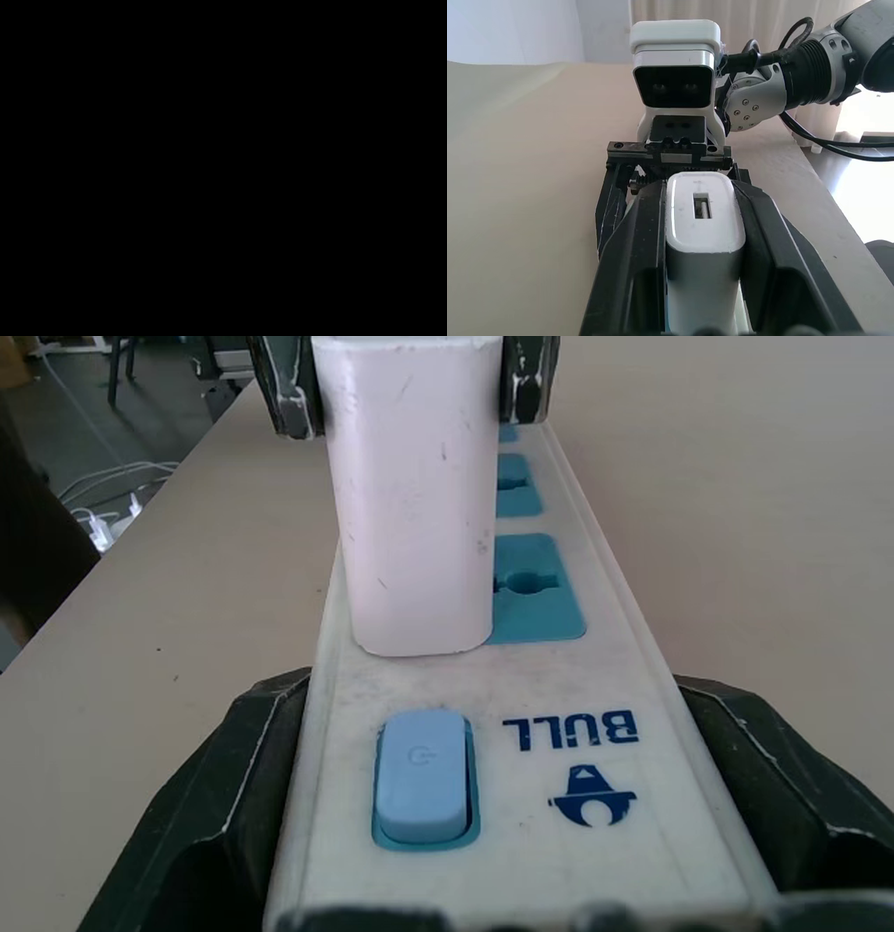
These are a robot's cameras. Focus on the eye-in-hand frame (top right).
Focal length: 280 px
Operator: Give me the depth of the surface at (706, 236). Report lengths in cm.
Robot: That's 7.1 cm.
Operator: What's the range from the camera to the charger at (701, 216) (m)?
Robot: Roughly 0.078 m.
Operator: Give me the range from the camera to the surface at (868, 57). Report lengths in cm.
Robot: Somewhere near 21.8 cm.
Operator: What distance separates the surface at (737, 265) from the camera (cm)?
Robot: 7.1 cm, roughly.
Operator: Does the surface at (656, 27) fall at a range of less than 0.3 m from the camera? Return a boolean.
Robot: true
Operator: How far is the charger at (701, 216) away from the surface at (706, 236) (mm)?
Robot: Roughly 8 mm in a straight line.
